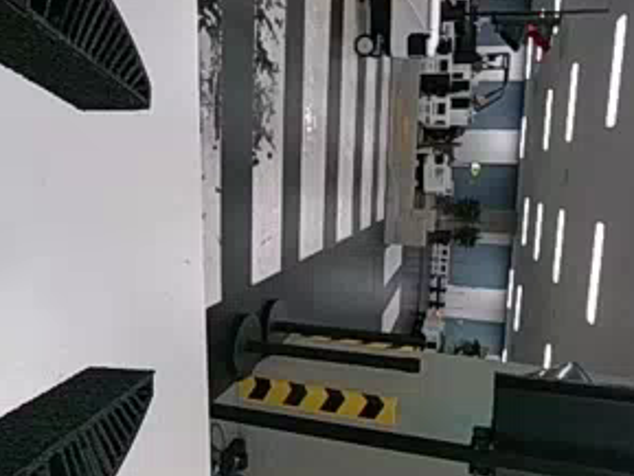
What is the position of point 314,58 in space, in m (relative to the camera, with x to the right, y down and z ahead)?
(-0.014, -1.224, 3.232)

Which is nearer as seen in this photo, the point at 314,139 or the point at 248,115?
the point at 248,115

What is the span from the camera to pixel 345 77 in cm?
402.3

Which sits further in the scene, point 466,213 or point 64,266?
point 466,213

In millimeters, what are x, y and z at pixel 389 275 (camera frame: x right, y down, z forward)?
(1099, 566, 7210)

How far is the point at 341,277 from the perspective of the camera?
4356mm

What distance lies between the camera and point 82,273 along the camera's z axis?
386 mm

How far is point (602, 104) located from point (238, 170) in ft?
18.622

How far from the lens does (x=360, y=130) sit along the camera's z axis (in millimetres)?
4717

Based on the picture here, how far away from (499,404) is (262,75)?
1875 millimetres

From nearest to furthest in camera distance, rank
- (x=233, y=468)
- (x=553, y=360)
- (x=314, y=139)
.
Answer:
(x=233, y=468) → (x=314, y=139) → (x=553, y=360)

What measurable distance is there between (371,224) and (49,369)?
5.311 metres

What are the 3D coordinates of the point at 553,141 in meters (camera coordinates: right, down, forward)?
(4.536, -1.850, 8.962)

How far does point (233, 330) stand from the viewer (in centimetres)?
234.5

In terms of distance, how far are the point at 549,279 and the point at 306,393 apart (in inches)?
291.47

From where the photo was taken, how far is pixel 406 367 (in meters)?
2.147

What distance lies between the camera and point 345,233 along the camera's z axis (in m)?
4.412

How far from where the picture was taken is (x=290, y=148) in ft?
9.498

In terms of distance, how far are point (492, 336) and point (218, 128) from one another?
12339 mm

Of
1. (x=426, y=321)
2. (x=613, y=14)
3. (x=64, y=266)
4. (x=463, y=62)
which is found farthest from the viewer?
(x=426, y=321)

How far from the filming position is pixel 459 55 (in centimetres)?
915.6

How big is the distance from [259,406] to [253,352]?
27.8cm

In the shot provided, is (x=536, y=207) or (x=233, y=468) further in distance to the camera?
(x=536, y=207)
